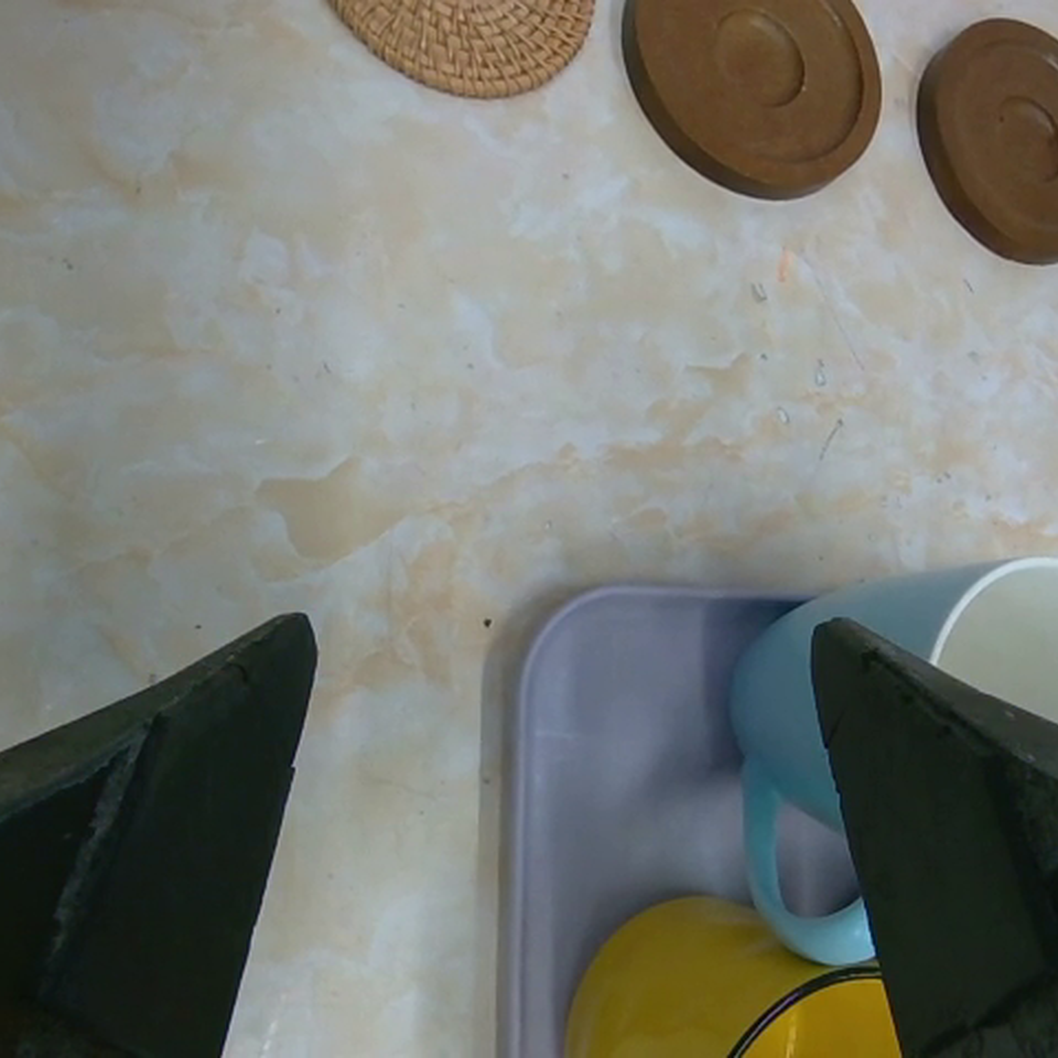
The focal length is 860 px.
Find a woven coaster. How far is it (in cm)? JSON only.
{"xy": [481, 49], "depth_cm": 29.0}
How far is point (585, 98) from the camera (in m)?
0.306
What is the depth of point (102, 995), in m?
0.083
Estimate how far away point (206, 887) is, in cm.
10.6
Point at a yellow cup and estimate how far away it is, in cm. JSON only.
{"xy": [691, 979], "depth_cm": 21.3}
